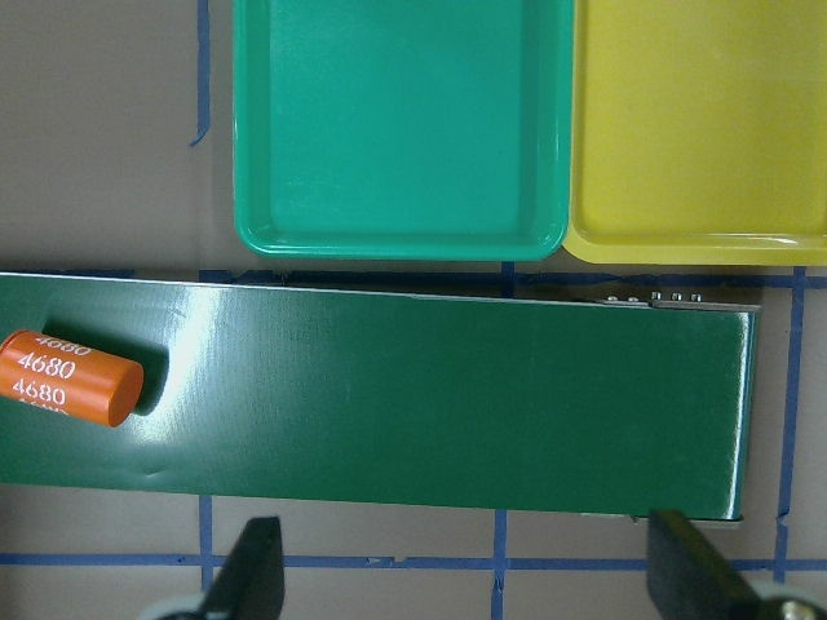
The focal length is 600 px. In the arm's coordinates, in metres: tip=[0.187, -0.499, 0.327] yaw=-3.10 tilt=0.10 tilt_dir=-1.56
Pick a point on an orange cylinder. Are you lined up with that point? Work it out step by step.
Orange cylinder: pixel (49, 373)
Going straight down, the gripper lands at: (434, 389)
Gap right in the picture ≈ -0.254 m
Gap up in the picture ≈ 0.020 m
Picture right, in the arm's axes = (cos(yaw), sin(yaw)) = (cos(-3.10), sin(-3.10)) = (-0.999, -0.042)
Picture up, in the arm's axes = (-sin(yaw), cos(yaw)) = (0.042, -0.999)
Move = gap right × picture right + gap up × picture up = -0.254 × (-0.999, -0.042) + 0.020 × (0.042, -0.999) = (0.255, -0.009) m
Goal = tip + move = (0.187, -0.499) + (0.255, -0.009) = (0.442, -0.508) m
Length of the move = √(0.255² + (-0.009)²) = 0.255 m
Lined up (within 0.02 m)? 0.255 ≥ 0.02, so no
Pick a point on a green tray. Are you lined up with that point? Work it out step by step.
Green tray: pixel (403, 125)
Going straight down, the gripper lands at: (434, 389)
Gap right in the picture ≈ -0.018 m
Gap up in the picture ≈ 0.199 m
Picture right, in the arm's axes = (cos(yaw), sin(yaw)) = (cos(-3.10), sin(-3.10)) = (-0.999, -0.042)
Picture up, in the arm's axes = (-sin(yaw), cos(yaw)) = (0.042, -0.999)
Move = gap right × picture right + gap up × picture up = -0.018 × (-0.999, -0.042) + 0.199 × (0.042, -0.999) = (0.026, -0.198) m
Goal = tip + move = (0.187, -0.499) + (0.026, -0.198) = (0.213, -0.697) m
Length of the move = √(0.026² + (-0.198)²) = 0.200 m
Lined up (within 0.02 m)? 0.200 ≥ 0.02, so no
